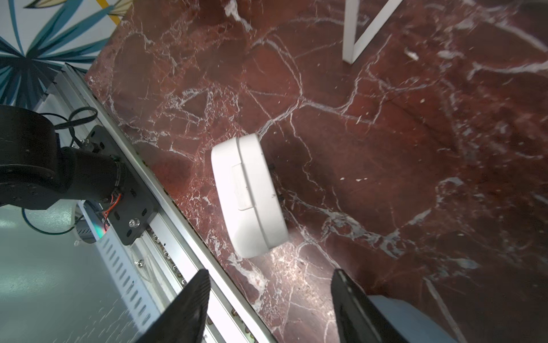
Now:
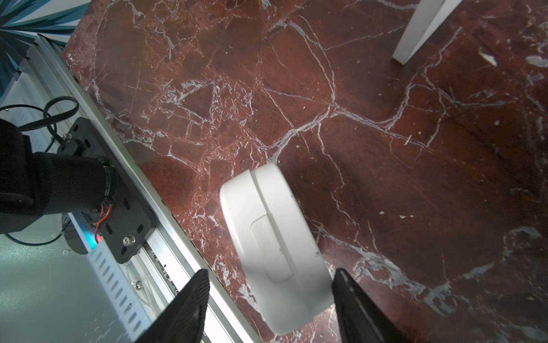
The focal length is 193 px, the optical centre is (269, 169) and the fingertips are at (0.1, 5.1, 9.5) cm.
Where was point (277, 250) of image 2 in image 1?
[244, 188]
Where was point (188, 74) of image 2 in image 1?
[188, 84]
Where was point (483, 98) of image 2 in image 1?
[411, 83]
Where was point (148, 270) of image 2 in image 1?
[150, 250]
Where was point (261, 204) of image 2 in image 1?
[239, 157]
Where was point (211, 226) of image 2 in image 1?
[205, 205]
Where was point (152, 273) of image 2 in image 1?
[153, 252]
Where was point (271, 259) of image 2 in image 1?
[239, 194]
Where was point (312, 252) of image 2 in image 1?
[270, 194]
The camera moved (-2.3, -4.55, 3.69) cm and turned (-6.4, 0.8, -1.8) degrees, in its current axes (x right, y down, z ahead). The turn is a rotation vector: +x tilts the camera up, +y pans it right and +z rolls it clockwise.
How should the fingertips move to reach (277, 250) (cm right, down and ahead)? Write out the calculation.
In image 1: (244, 188)
Lens distortion: small
Without the rotation = (244, 188) rotated by (6.4, -0.8, 1.8) degrees = (241, 166)
Shift in y = 166 - 250 = -84 px
Pixels from centre = 166 - 169 = -3 px
Depth = (focal length × move down - pixels from centre × move ahead) / shift = (193 × (-4.55) - (-3) × 3.69) / (-84) = (-878.15 - (-11.07)) / (-84) = -867.08 / (-84) = 10.3 cm
Right of the camera ≈ 0.4 cm
Down from the camera ≈ 4.1 cm
From the fingertips = (right, down, depth) - fingertips = (0.4, 4.1, 10.3) - (0.1, 5.1, 9.5) = (0.3, -1.0, 0.8) cm
Between the fingers? maybe
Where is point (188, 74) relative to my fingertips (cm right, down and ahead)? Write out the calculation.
In image 1: (188, 84)
Lens distortion: small, but non-square pixels can throw off triangulation
Depth by eye ≈ 23.7 cm
Right of the camera ≈ -9.9 cm
Down from the camera ≈ -10.8 cm
From the fingertips = (right, down, depth) - fingertips = (-9.9, -10.8, 23.7) - (0.1, 5.1, 9.5) = (-10.0, -15.9, 14.2) cm
Between the fingers? no
